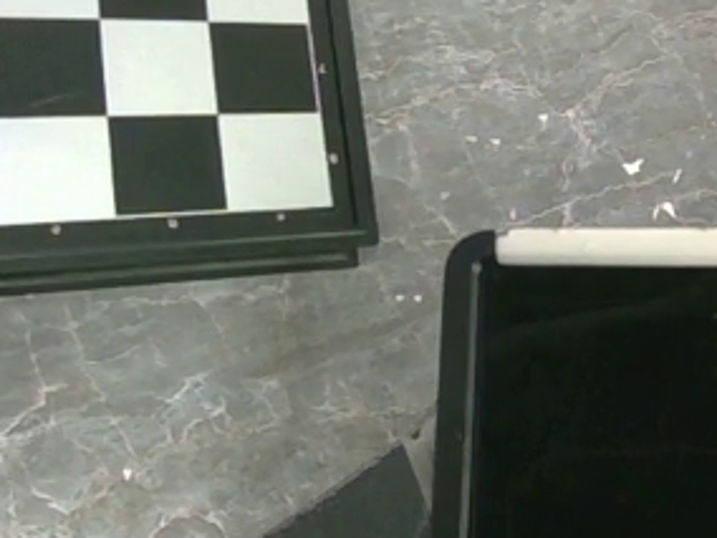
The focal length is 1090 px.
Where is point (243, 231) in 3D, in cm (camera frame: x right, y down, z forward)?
(-3.7, -1.3, 39.6)

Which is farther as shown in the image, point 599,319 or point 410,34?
point 410,34

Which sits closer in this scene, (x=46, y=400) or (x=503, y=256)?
(x=503, y=256)

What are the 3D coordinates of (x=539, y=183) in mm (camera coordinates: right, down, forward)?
(77, -37, 466)

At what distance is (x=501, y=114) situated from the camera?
470 millimetres

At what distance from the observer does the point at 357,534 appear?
0.282ft

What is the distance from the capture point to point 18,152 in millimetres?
387

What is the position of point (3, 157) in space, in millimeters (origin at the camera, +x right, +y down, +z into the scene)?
(-110, -36, 385)

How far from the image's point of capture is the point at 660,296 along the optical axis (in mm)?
86

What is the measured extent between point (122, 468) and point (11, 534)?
38mm

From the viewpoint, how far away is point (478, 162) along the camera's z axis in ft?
1.516

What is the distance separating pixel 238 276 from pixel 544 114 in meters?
0.148

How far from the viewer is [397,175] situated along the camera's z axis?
0.453m

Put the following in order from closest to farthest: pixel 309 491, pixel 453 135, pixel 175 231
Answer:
pixel 175 231 → pixel 309 491 → pixel 453 135

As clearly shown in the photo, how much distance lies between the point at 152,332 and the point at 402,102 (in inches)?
5.29

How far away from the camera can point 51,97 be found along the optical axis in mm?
393

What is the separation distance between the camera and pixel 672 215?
47.6 cm

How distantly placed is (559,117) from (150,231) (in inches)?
7.26

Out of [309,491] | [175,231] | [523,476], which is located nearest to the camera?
[523,476]

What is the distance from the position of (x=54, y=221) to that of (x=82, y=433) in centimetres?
7.5

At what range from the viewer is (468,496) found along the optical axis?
8.5 cm

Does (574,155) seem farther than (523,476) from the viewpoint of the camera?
Yes
